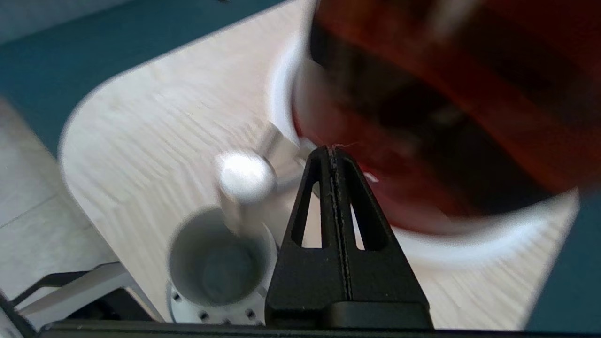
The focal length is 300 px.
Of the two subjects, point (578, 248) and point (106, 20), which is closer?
point (578, 248)

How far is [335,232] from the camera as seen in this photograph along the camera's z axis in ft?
0.287

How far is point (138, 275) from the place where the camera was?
336 millimetres

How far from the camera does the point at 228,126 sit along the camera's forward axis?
1.487 ft

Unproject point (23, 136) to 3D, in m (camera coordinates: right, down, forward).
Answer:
(-1.090, -0.134, 1.169)

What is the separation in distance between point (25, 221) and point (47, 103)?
1.921ft

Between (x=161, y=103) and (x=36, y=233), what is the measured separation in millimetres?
987

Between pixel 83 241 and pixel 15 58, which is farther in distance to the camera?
pixel 83 241

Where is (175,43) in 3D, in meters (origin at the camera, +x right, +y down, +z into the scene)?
(-0.380, -0.381, 0.901)

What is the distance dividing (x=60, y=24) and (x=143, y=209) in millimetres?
849

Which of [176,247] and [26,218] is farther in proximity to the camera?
[26,218]

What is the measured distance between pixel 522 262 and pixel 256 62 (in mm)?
513

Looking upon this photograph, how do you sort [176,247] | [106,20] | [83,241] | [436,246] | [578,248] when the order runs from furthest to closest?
[83,241]
[106,20]
[578,248]
[176,247]
[436,246]

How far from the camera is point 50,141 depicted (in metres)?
0.701

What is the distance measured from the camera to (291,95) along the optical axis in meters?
0.188

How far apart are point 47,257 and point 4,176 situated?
0.346 m

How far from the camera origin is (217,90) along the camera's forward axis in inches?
18.99

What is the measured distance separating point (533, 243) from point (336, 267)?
49.2cm

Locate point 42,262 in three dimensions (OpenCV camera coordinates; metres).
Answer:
(-0.887, 0.315, 1.018)

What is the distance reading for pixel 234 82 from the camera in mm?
496

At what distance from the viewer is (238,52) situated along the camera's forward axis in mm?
529

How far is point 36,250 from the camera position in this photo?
40.46 inches

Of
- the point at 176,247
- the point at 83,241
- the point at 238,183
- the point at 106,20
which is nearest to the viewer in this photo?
the point at 238,183
